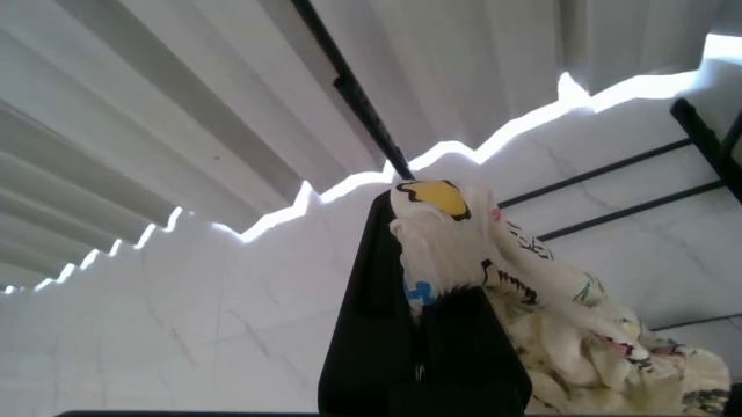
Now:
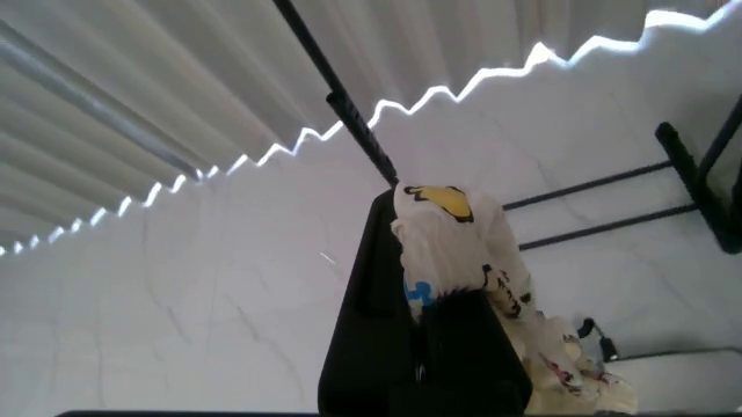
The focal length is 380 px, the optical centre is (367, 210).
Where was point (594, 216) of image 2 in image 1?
[614, 200]
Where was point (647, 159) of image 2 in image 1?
[666, 139]
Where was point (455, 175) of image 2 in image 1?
[463, 171]
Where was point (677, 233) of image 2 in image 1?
[706, 211]
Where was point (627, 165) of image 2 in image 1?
[643, 145]
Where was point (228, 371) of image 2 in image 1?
[240, 394]
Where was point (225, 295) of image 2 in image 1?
[232, 315]
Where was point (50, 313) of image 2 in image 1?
[48, 347]
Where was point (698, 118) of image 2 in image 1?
[713, 92]
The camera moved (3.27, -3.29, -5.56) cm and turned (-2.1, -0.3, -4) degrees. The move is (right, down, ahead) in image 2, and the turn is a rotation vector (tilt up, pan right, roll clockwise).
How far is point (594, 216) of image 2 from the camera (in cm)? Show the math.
Same point in image 1: (614, 200)
Lens distortion: small
With the camera's turn undone = (614, 200) rotated by (2.1, 0.3, 4) degrees = (618, 203)
Parallax in x = 618 - 594 = 24 px
Pixels from centre = 618 - 367 = 251 px
Depth = (focal length * move right - pixels from centre * move ahead) / parallax = (380 * 3.27 - 251 * (-5.56)) / 24 = (1242.6 - (-1395.56)) / 24 = 2638.16 / 24 = 109.9 cm
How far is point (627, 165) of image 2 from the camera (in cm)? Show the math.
Same point in image 1: (643, 145)
Lens distortion: small
With the camera's turn undone = (643, 145) rotated by (2.1, 0.3, 4) degrees = (652, 150)
Parallax in x = 652 - 627 = 25 px
Pixels from centre = 652 - 367 = 285 px
Depth = (focal length * move right - pixels from centre * move ahead) / parallax = (380 * 3.27 - 285 * (-5.56)) / 25 = (1242.6 - (-1584.6)) / 25 = 2827.2 / 25 = 113.1 cm
